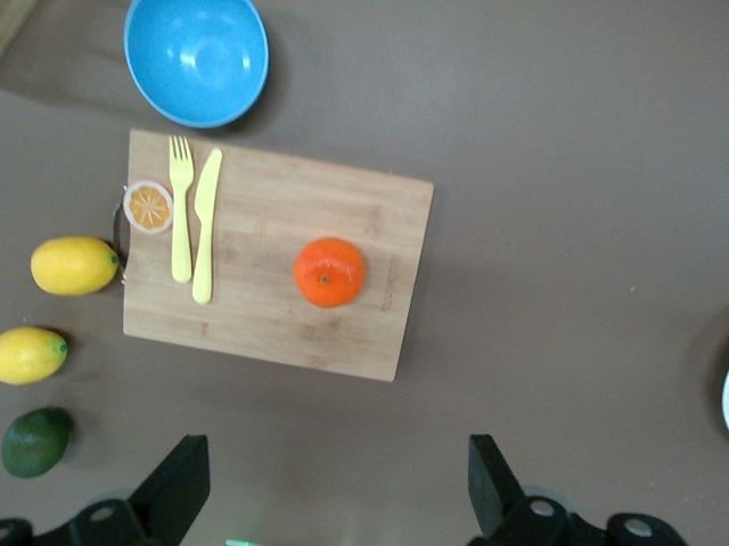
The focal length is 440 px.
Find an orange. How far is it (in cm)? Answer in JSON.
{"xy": [330, 264], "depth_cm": 44.2}
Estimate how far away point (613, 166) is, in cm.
47.4
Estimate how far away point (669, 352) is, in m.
0.523
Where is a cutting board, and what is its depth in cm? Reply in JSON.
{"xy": [279, 201], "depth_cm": 48.2}
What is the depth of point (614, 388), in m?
0.537
